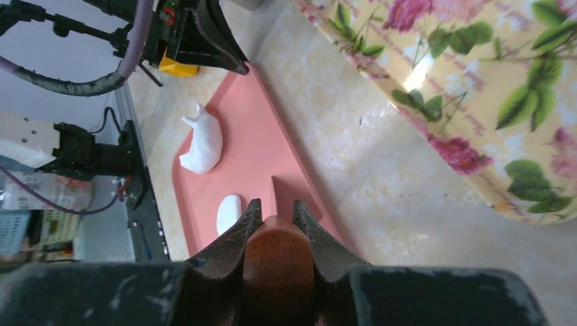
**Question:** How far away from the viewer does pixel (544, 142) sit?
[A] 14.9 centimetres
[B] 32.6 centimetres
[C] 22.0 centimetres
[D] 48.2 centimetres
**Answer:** A

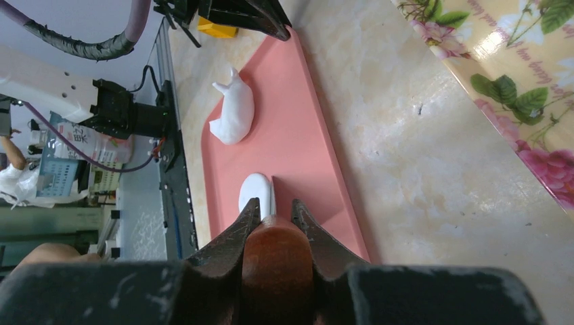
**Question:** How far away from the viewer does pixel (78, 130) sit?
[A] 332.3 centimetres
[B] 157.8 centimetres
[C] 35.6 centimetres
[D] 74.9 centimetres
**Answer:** D

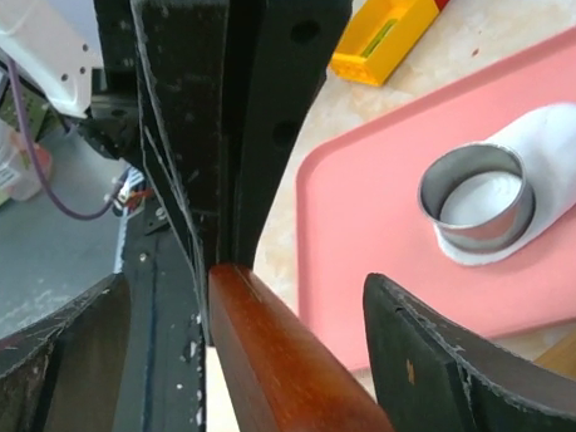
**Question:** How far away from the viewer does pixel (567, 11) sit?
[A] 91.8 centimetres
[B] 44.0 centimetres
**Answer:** B

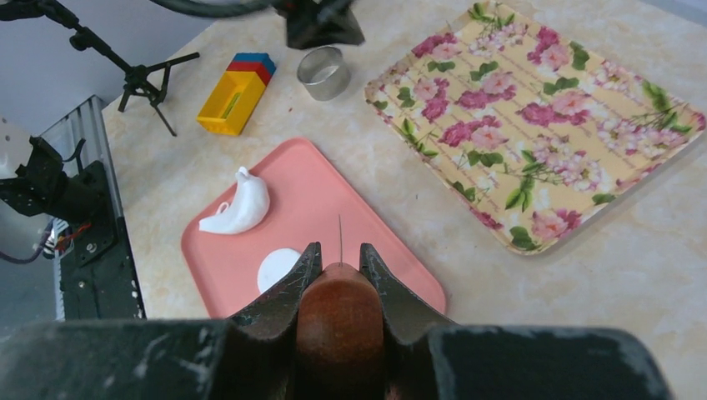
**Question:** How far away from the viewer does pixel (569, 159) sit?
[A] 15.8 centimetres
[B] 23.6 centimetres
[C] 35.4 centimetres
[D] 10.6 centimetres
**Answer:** C

